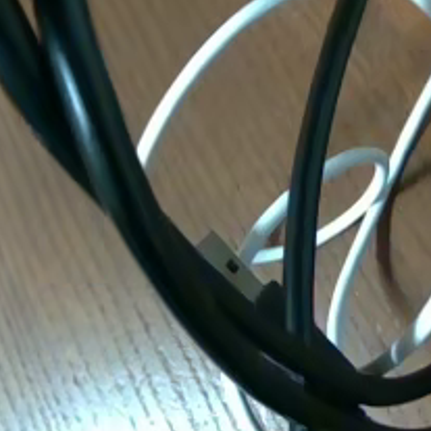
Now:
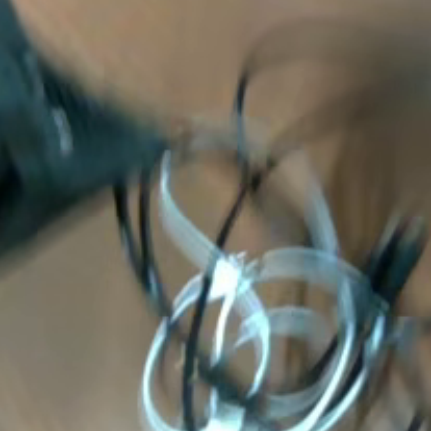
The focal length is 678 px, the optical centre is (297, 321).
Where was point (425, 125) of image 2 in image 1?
out of view
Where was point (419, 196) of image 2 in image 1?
out of view
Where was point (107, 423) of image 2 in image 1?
out of view
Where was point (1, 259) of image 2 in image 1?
moved
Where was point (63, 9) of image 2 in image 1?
out of view
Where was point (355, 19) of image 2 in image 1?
out of view
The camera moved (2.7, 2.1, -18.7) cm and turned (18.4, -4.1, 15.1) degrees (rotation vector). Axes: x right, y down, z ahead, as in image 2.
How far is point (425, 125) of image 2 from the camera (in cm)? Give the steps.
Same point in image 1: out of view, so can't triangulate
Depth by eye ≈ 35.1 cm
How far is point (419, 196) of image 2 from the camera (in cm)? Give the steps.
Same point in image 1: out of view, so can't triangulate
Depth by eye ≈ 34.1 cm
